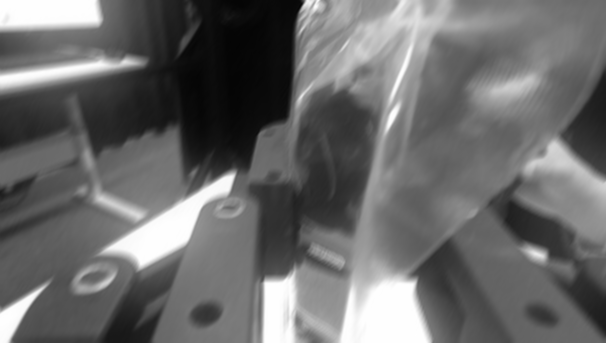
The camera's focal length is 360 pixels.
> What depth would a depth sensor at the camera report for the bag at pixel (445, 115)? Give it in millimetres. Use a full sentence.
The bag at pixel (445, 115) appears at a camera distance of 56 mm.
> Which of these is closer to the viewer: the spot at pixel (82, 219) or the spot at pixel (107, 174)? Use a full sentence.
Weighing the spot at pixel (82, 219) against the spot at pixel (107, 174) for camera distance, the nearer is the spot at pixel (82, 219).
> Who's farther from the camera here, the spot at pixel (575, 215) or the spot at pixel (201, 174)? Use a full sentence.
Of the spot at pixel (575, 215) and the spot at pixel (201, 174), the one sitting further away is the spot at pixel (201, 174).
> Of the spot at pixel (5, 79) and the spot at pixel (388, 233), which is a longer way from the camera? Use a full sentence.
Of the spot at pixel (5, 79) and the spot at pixel (388, 233), the more distant from the viewpoint is the spot at pixel (5, 79).
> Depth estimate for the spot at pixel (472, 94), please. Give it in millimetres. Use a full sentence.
The camera is separated from the spot at pixel (472, 94) by 54 mm.
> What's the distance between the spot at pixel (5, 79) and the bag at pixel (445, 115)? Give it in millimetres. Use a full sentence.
A straight line from the spot at pixel (5, 79) to the bag at pixel (445, 115) would be 1416 mm long.
